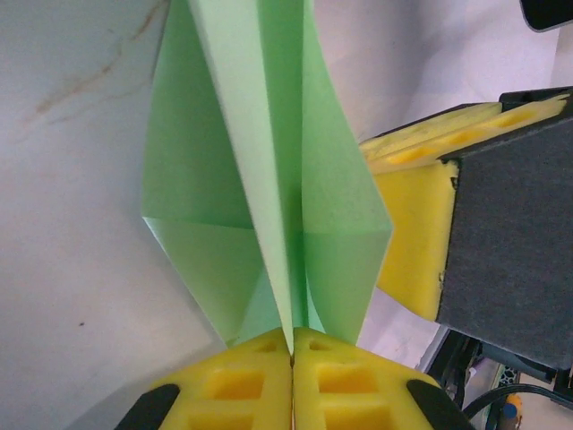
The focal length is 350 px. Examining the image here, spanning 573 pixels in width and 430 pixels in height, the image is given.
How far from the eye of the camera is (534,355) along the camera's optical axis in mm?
76

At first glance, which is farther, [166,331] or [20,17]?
[166,331]

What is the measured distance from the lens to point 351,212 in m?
0.072

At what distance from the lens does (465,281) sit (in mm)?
71

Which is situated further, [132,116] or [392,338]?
[392,338]

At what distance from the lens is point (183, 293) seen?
0.259ft

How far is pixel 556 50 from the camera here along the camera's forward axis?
14.84 inches

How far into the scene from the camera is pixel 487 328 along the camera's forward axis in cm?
7.4

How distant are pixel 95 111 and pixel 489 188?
7.2 centimetres

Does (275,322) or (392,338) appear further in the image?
(392,338)

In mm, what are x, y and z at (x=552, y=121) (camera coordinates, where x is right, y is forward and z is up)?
(51, 66, 18)

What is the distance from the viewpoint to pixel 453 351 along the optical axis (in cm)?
28.2

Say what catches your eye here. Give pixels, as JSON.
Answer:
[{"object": "paper plane", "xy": [269, 179]}]

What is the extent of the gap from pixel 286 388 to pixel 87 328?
0.125 feet

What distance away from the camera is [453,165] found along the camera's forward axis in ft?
0.218

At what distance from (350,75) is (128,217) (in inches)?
3.08

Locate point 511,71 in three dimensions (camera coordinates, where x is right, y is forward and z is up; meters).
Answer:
(0.165, 0.256, 0.105)

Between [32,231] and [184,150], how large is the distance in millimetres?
30
